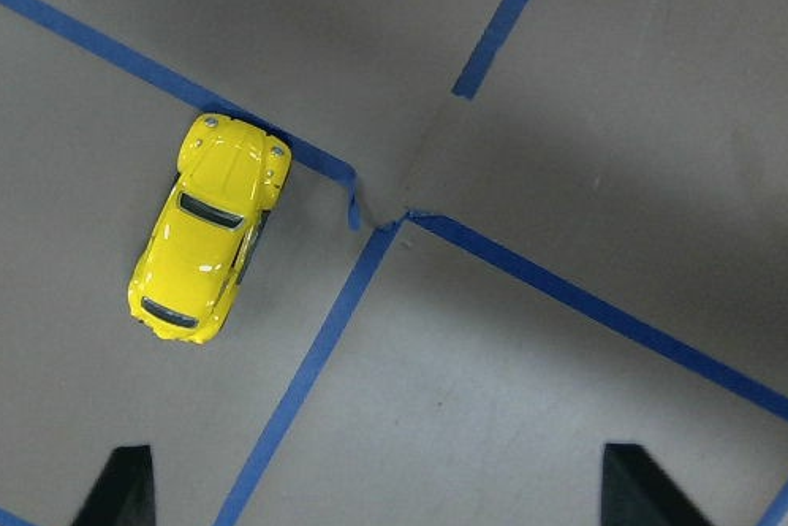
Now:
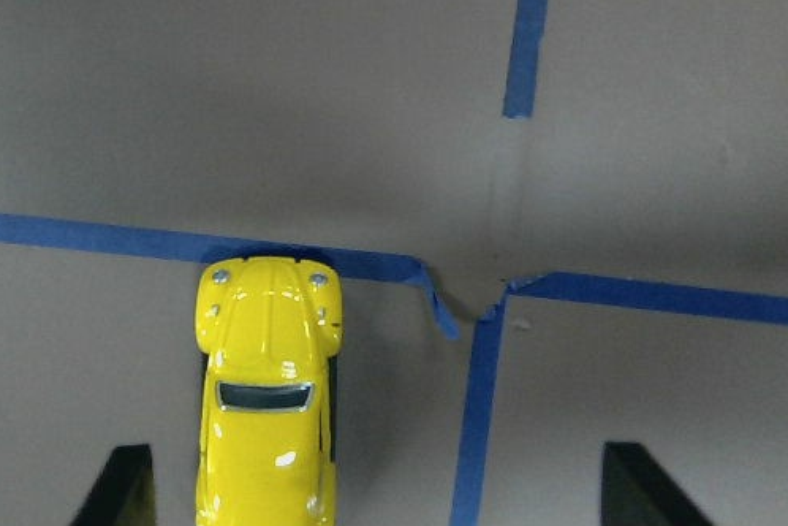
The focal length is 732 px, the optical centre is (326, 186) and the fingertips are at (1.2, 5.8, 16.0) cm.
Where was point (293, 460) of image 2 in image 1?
[211, 270]
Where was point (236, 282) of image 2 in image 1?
[219, 131]
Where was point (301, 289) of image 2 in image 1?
[262, 153]
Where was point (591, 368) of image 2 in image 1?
[442, 292]
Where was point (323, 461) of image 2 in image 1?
[230, 276]
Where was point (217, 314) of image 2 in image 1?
[198, 146]
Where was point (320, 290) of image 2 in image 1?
[275, 158]
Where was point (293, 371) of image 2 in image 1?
[235, 205]
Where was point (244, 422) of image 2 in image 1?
[189, 224]
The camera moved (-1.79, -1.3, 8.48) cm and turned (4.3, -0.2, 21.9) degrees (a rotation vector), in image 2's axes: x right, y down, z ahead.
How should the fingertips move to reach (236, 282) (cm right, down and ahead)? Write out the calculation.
In image 1: (219, 131)
Lens distortion: small
With the camera's turn undone = (219, 131) rotated by (-4.3, 0.2, -21.9) degrees = (219, 228)
Parallax in y = 228 - 282 = -54 px
Pixels from centre = 228 - 186 = 42 px
Depth = (focal length × move down - pixels from centre × move ahead) / parallax = (732 × (-1.3) - 42 × 8.48) / (-54) = (-951.6 - 356.16) / (-54) = -1307.76 / (-54) = 24.2 cm
Right of the camera = (x - centre x) × depth / focal length = (236 - 326) × 24.2 / 732 = -3.0 cm
Down from the camera = (y - centre y) × depth / focal length = (282 - 186) × 24.2 / 732 = 3.2 cm
Offset = (right, down, depth) - fingertips = (-3.0, 3.2, 24.2) - (1.2, 5.8, 16.0) = (-4.2, -2.6, 8.2) cm
Between the fingers? no
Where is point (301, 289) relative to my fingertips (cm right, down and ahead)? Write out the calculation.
In image 1: (262, 153)
Lens distortion: small
With the camera's turn undone = (262, 153) rotated by (-4.3, 0.2, -21.9) degrees = (267, 232)
Parallax in y = 232 - 289 = -57 px
Pixels from centre = 232 - 186 = 46 px
Depth = (focal length × move down - pixels from centre × move ahead) / parallax = (732 × (-1.3) - 46 × 8.48) / (-57) = (-951.6 - 390.08) / (-57) = -1341.68 / (-57) = 23.5 cm
Right of the camera = (x - centre x) × depth / focal length = (301 - 326) × 23.5 / 732 = -0.8 cm
Down from the camera = (y - centre y) × depth / focal length = (289 - 186) × 23.5 / 732 = 3.3 cm
Offset = (right, down, depth) - fingertips = (-0.8, 3.3, 23.5) - (1.2, 5.8, 16.0) = (-2.0, -2.5, 7.5) cm
Between the fingers? no
